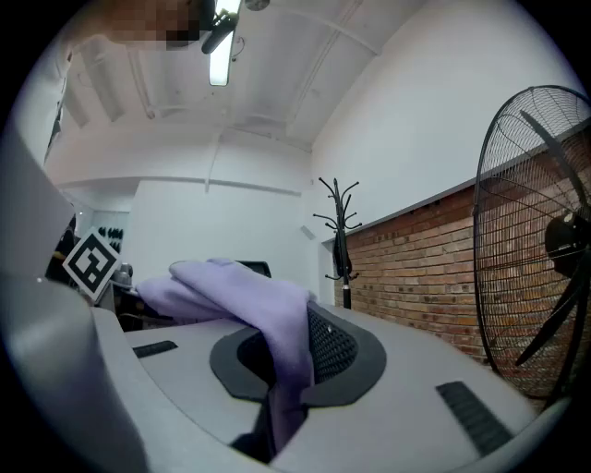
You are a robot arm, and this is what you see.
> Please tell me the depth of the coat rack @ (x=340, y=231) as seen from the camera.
~88 centimetres
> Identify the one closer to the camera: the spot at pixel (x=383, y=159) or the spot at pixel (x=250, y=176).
The spot at pixel (x=383, y=159)
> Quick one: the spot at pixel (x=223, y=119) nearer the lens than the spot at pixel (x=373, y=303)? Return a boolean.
False
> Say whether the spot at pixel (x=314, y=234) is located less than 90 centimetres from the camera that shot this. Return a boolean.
False
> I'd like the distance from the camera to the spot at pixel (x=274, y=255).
~160 centimetres
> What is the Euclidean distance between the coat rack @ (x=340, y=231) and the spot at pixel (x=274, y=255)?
~95 centimetres
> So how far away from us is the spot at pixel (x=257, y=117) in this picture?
~170 centimetres
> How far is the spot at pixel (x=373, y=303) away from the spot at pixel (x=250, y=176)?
~195 centimetres
